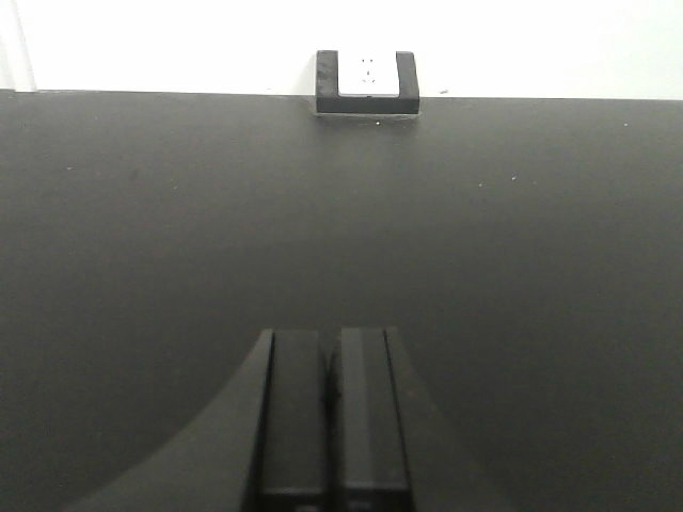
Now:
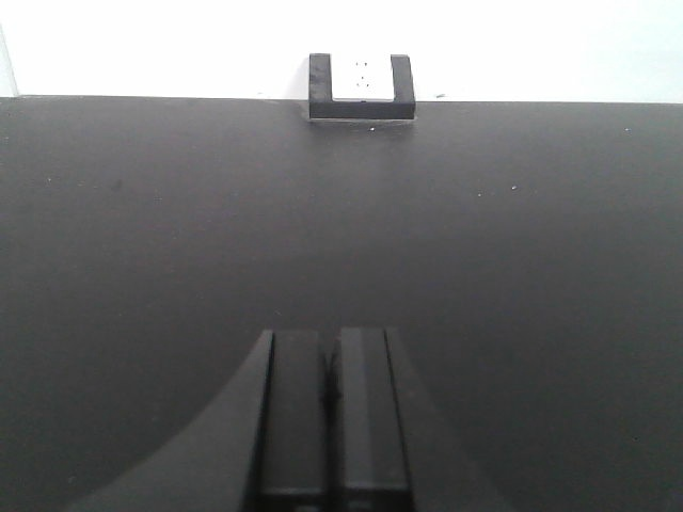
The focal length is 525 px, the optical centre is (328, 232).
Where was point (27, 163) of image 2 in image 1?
[47, 154]
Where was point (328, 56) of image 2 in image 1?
[335, 52]
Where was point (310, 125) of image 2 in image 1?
[317, 119]
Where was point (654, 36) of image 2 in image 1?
[653, 34]
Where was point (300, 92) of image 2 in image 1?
[307, 87]
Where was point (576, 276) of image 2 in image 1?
[571, 259]
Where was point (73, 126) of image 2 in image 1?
[89, 119]
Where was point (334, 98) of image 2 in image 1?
[340, 93]
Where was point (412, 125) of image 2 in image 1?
[416, 119]
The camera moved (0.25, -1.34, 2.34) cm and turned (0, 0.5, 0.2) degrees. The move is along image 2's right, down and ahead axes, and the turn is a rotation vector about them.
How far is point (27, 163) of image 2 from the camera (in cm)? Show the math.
In image 1: (47, 154)
Lens distortion: small
Corrected for the turn = (47, 154) rotated by (0, -0.5, -0.2) degrees = (41, 155)
Disparity in x = 41 - 27 = 14 px
Pixels from centre = 41 - 328 = -287 px
Depth = (focal length * move right - pixels from centre * move ahead) / disparity = (525 * 0.25 - (-287) * 2.34) / 14 = (131.25 - (-671.58)) / 14 = 802.83 / 14 = 57.3 cm
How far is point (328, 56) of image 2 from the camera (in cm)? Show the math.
In image 1: (335, 52)
Lens distortion: small
Corrected for the turn = (335, 52) rotated by (0, -0.5, -0.2) degrees = (330, 52)
Disparity in y = 52 - 56 = -4 px, too small to triangulate
Estimated depth ~ 75.2 cm
